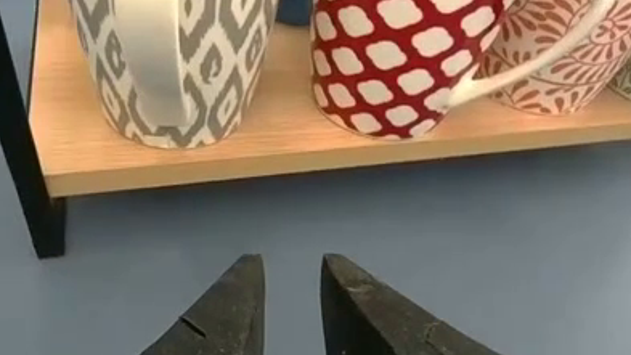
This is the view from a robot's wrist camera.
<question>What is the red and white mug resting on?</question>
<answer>The wooden shelf</answer>
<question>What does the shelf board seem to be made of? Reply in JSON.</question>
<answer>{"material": "wood"}</answer>
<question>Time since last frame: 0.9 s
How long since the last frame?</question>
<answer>It has been 0.9 s since the last frame.</answer>
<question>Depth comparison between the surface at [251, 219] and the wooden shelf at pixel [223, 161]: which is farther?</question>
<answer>surface at [251, 219]</answer>
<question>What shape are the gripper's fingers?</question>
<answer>The gripper's fingers are wedge-shaped, narrowing towards their tips.</answer>
